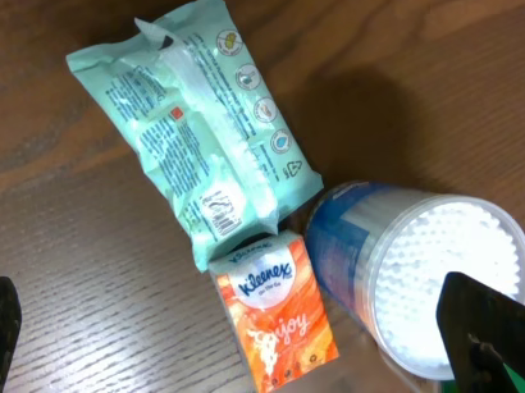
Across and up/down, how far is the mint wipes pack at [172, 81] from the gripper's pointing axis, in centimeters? 2.5 centimeters left, then 2.3 centimeters up
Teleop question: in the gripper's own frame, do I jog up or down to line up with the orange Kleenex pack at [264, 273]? down
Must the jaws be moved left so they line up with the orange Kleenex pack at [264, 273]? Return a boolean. false
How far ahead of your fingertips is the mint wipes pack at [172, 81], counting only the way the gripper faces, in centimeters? 12.7 centimeters
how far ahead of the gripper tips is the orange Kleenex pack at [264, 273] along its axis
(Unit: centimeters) 10.0 centimeters
